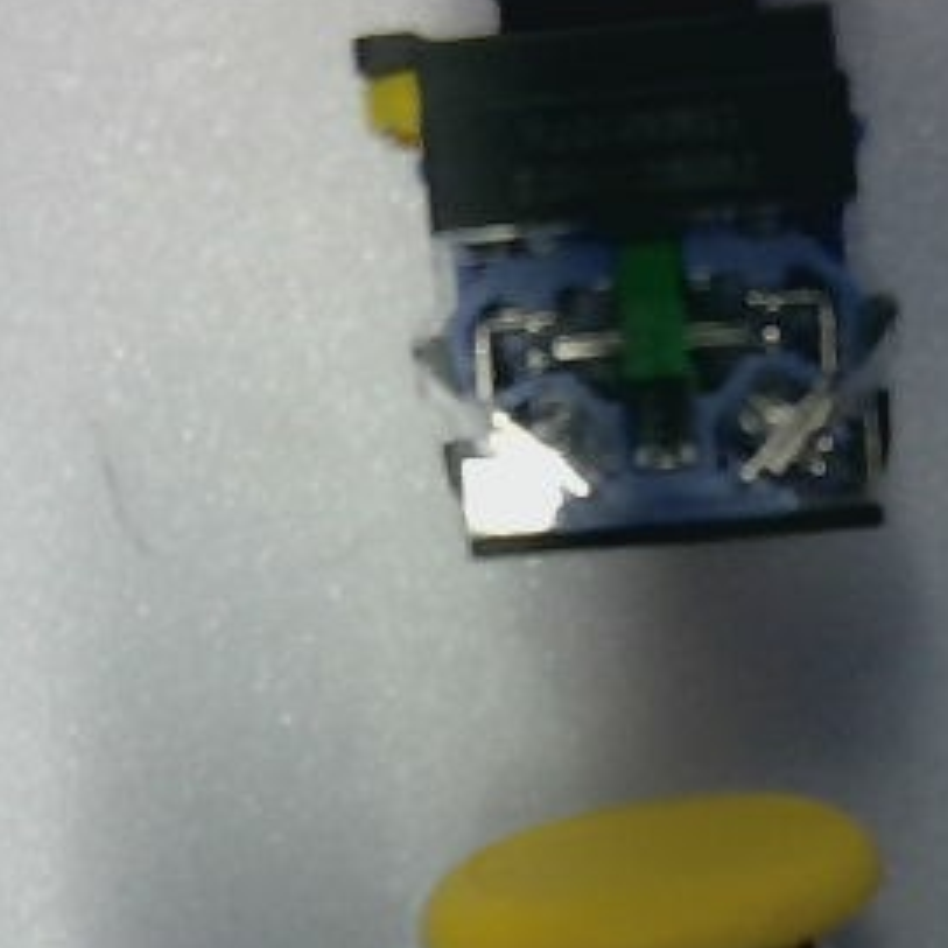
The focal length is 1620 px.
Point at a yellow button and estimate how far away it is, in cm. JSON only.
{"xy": [634, 893], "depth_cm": 13.4}
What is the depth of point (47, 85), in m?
0.152
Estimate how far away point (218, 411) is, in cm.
15.5
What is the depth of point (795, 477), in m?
0.126
